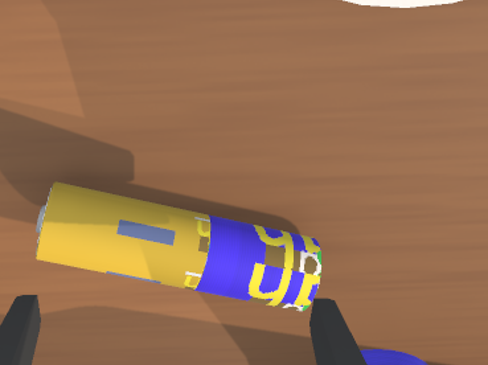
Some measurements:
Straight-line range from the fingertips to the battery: 2 cm.
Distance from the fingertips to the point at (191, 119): 4 cm.
